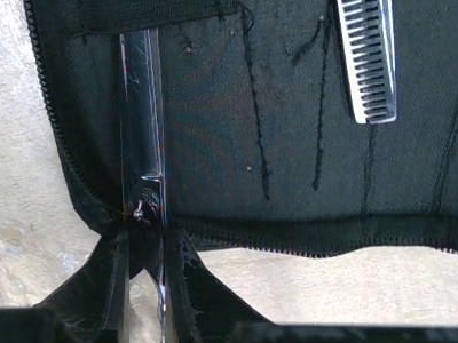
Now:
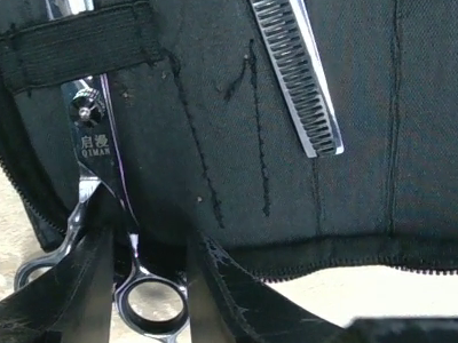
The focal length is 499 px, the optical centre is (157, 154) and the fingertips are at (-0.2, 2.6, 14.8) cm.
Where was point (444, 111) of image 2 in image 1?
out of view
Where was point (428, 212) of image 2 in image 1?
out of view
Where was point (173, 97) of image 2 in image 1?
[238, 56]
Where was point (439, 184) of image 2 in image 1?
out of view
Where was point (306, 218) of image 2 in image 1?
[353, 194]
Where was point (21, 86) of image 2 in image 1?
[77, 30]
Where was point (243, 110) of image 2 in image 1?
[309, 75]
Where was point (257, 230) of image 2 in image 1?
[302, 203]
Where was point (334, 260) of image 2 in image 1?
[379, 238]
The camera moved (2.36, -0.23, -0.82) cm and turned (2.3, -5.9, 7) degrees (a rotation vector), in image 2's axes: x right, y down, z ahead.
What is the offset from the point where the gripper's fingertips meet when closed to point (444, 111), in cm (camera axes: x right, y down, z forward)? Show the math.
In image 1: out of view, so can't triangulate
Estimated depth ≈ 13.1 cm
Right of the camera = (x − centre x) × depth ÷ focal length = (444 − 157) × 13.1 ÷ 499 = 7.5 cm
Down from the camera = (y − centre y) × depth ÷ focal length = (111 − 154) × 13.1 ÷ 499 = -1.1 cm
Offset = (right, down, depth) − fingertips = (7.5, -1.1, 13.1) − (-0.2, 2.6, 14.8) = (7.7, -3.7, -1.7) cm
Between the fingers? no
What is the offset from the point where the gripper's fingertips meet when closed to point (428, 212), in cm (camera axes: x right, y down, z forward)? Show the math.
In image 1: out of view, so can't triangulate
Estimated depth ≈ 14.4 cm
Right of the camera = (x − centre x) × depth ÷ focal length = (428 − 157) × 14.4 ÷ 499 = 7.8 cm
Down from the camera = (y − centre y) × depth ÷ focal length = (212 − 154) × 14.4 ÷ 499 = 1.7 cm
Offset = (right, down, depth) − fingertips = (7.8, 1.7, 14.4) − (-0.2, 2.6, 14.8) = (8.0, -0.9, -0.4) cm
Between the fingers? no
